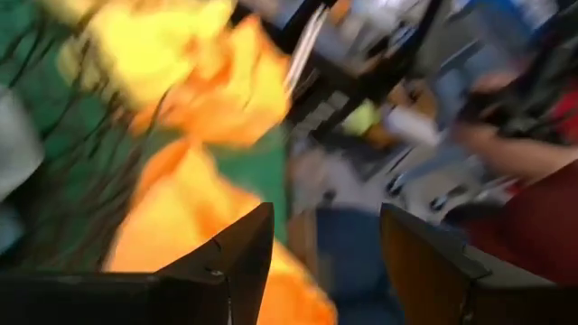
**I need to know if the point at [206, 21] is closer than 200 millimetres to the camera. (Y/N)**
N

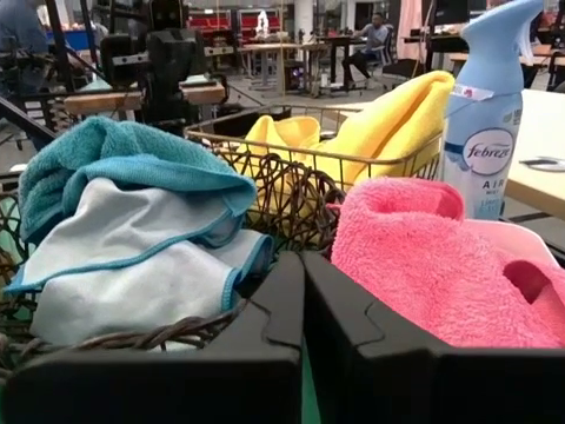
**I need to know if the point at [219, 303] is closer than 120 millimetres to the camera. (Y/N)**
N

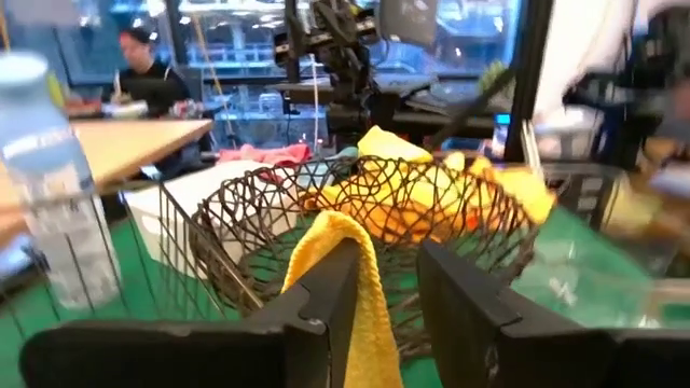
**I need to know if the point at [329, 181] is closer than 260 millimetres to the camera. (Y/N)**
N

